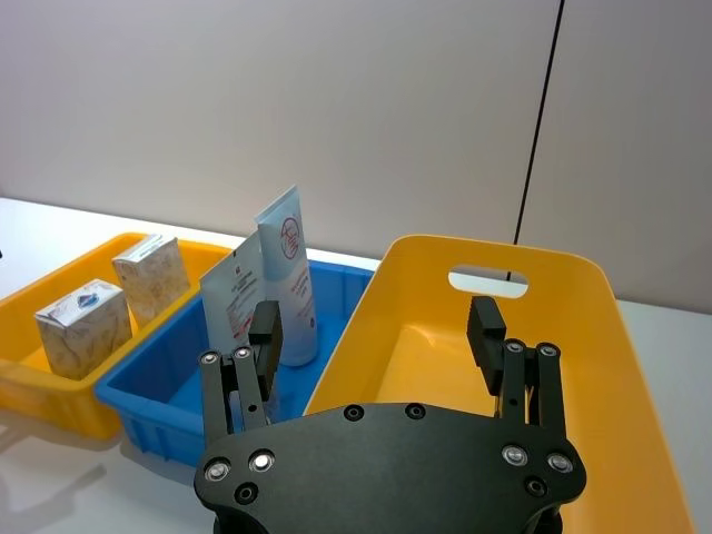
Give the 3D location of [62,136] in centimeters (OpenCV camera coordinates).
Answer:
(-48.8, -21.3, 71.6)

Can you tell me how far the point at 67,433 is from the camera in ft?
1.237

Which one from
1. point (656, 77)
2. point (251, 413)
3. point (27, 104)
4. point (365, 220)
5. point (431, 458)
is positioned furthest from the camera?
point (27, 104)

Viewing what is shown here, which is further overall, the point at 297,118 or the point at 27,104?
the point at 27,104

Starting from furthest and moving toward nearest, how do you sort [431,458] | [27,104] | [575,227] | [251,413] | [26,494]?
[27,104]
[575,227]
[26,494]
[251,413]
[431,458]

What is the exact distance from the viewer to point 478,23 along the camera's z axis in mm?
435

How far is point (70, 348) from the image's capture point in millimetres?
348

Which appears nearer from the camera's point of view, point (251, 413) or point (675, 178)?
point (251, 413)

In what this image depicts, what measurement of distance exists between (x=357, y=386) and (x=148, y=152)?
53.3 cm

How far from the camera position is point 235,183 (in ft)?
2.133

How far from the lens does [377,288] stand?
0.389 metres

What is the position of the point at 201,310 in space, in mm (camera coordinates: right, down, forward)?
(-155, 46, 434)

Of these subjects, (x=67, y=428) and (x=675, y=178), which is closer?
(x=67, y=428)

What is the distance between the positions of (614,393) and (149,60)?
0.650 meters

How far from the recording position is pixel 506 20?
0.425 meters

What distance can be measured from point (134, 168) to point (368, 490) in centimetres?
72.9

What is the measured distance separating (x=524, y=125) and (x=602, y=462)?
34.2cm

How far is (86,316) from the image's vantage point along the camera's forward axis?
1.140 feet

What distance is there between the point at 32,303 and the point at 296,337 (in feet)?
0.953

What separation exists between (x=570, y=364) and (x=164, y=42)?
1.989 ft

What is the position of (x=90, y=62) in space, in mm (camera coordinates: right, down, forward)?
(-382, -289, 619)

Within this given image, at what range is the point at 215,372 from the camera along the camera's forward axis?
0.155m

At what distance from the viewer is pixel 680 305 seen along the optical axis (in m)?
0.529
